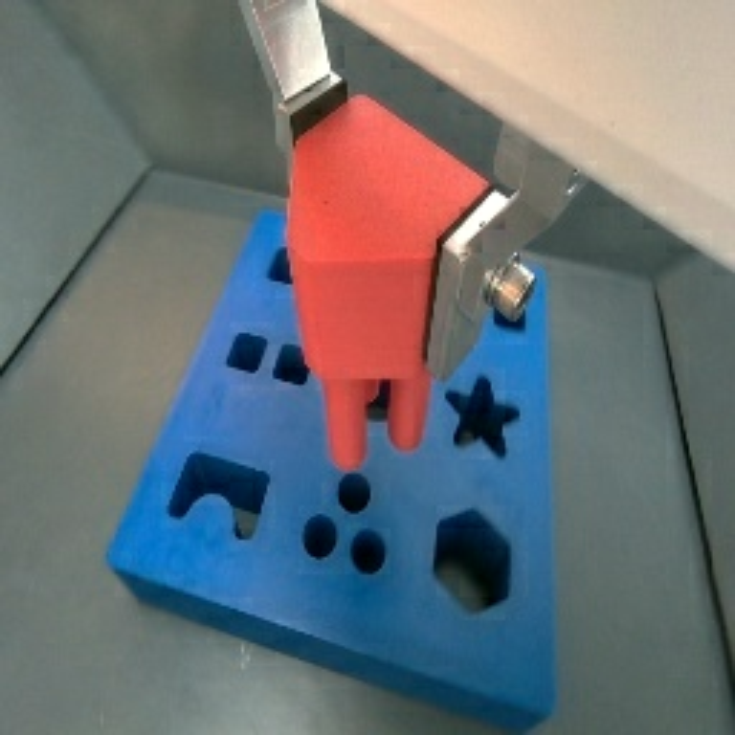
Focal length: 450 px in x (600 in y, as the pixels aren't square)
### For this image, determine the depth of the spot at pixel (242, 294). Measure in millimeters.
323

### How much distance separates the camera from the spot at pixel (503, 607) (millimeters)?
223

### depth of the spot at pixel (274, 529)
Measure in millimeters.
241

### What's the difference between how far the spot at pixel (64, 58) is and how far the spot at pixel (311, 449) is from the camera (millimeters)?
171

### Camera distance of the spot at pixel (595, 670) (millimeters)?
255

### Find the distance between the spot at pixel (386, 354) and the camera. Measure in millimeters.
135

